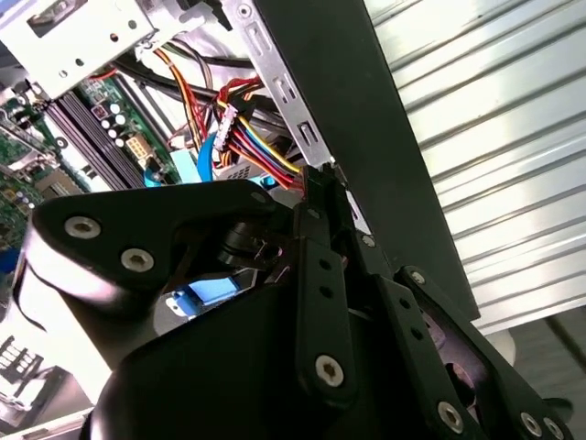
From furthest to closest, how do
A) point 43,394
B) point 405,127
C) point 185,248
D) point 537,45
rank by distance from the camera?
point 43,394, point 537,45, point 405,127, point 185,248

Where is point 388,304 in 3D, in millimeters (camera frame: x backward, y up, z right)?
(-91, -22, 24)

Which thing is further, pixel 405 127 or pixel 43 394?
pixel 43 394

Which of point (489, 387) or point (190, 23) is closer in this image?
point (489, 387)

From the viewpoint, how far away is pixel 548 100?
0.326 meters

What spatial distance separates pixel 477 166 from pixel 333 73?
0.897 ft

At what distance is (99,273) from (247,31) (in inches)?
4.65

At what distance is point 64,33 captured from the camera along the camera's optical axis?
0.152 m

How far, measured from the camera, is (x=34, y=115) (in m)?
0.324

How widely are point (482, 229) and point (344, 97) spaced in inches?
12.64

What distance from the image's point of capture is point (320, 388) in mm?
60

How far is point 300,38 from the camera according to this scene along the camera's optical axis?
0.467 ft

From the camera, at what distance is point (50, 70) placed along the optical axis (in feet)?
0.526

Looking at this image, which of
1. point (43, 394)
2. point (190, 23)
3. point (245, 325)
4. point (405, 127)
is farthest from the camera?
point (43, 394)

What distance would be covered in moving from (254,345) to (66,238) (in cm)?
4.1

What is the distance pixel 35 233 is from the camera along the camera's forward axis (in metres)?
0.067

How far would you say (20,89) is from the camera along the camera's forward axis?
31.6 cm

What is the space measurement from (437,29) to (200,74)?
202 millimetres

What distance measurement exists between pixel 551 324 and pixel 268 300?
5.016ft

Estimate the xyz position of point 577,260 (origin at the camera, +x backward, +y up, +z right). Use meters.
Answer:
(-0.421, -0.050, 0.335)

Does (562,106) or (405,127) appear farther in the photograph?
(562,106)

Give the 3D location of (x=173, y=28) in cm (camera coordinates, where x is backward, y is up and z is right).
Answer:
(-24.4, 12.9, -8.0)

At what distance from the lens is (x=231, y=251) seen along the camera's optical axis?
0.111 m
